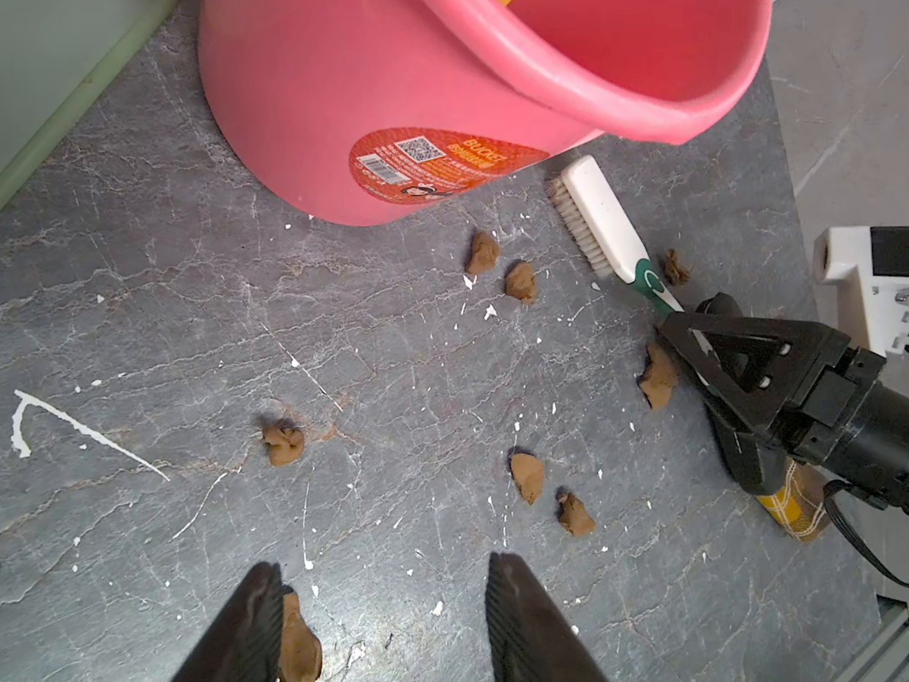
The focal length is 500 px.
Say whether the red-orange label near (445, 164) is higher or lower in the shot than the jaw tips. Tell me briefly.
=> In the shot, the red-orange label near (445, 164) appears higher than the jaw tips.
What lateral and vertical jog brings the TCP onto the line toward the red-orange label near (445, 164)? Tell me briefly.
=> Shift 0.9 in to the right and 2.0 in up.
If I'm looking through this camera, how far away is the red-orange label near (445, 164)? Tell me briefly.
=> About 7.0 in from the camera.
